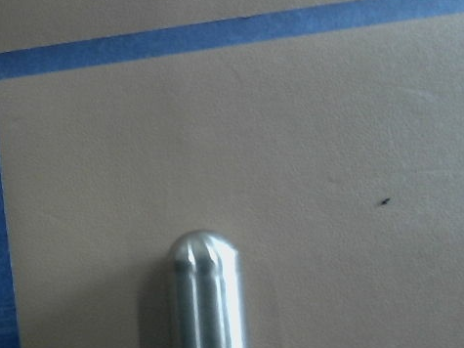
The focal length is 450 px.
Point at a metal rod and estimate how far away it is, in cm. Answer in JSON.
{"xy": [208, 313], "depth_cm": 14.2}
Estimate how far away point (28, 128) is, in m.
0.164
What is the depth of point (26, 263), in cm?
16.1
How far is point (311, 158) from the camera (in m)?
0.160
